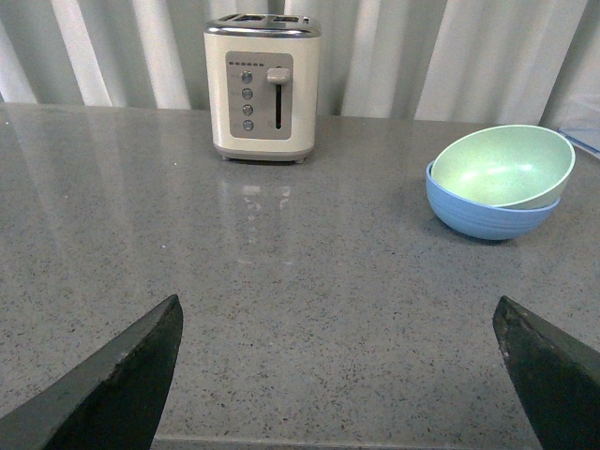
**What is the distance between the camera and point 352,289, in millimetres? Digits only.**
325

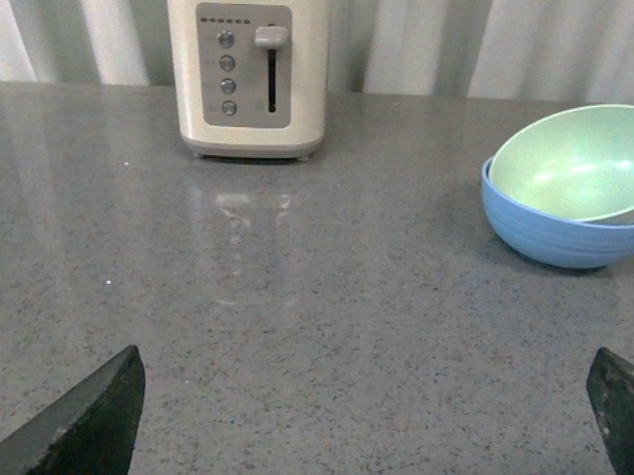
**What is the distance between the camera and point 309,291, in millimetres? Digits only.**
369

